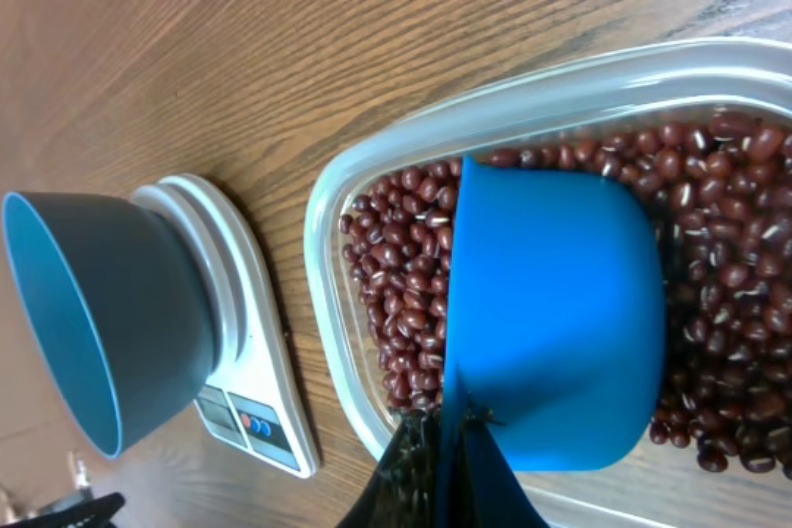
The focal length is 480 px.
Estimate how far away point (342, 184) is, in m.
0.14
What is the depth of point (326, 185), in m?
0.15
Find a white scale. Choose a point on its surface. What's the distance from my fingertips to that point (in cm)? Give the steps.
Where the fingertips would meet: at (454, 436), depth ~ 9.5 cm
White scale: at (251, 412), depth ~ 34.5 cm
Ahead = object depth - fingertip depth = 34.5 - 9.5 = 25.0 cm
Right of the fingertips ~ -14.9 cm
Down from the fingertips ~ 7.5 cm
Total distance = sqrt(ahead**2 + right**2 + down**2) = sqrt(25.0**2 + (-14.9)**2 + 7.5**2) = 30.1 cm
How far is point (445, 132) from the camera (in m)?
0.12
